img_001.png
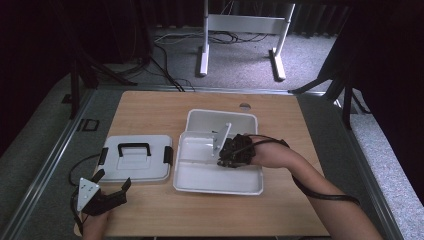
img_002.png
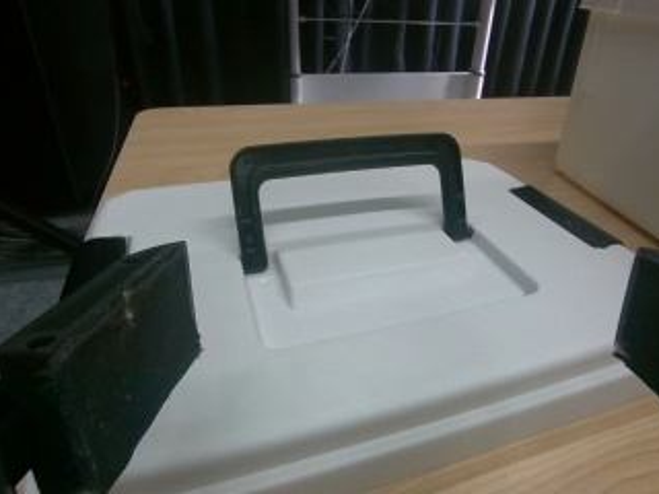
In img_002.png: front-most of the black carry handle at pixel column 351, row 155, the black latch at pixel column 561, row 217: black carry handle
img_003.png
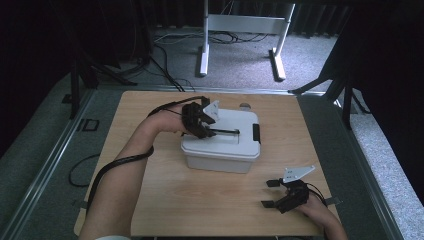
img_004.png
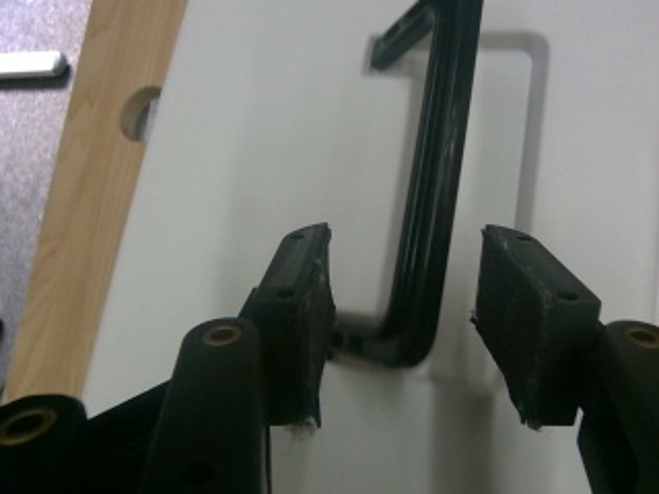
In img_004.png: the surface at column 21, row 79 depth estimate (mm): 1383
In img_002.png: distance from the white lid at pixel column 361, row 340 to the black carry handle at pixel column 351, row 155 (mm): 81
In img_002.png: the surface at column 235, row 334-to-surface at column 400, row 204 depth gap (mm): 83
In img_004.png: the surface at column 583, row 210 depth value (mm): 137
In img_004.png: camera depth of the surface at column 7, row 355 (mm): 1189
